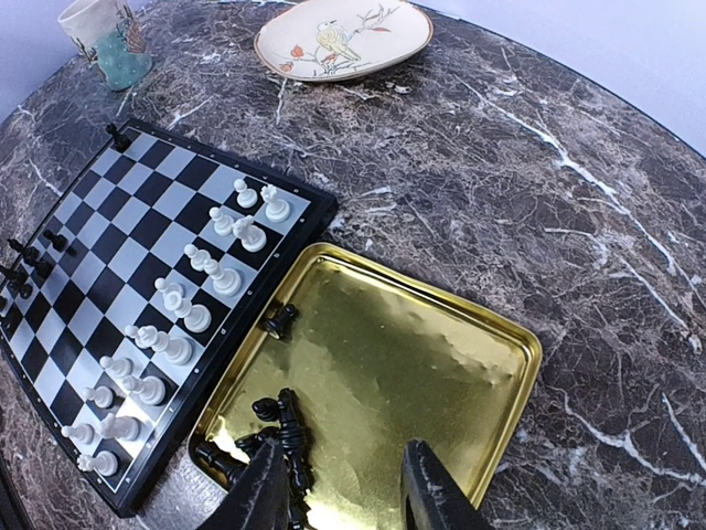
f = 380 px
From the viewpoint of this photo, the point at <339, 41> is 37.7 cm away.
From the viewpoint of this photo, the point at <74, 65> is 52.3 cm away.
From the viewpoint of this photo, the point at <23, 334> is 25.9 cm away.
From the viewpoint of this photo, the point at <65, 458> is 22.2 cm away.
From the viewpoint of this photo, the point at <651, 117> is 31.0 cm away.
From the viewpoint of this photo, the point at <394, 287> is 25.1 cm away.
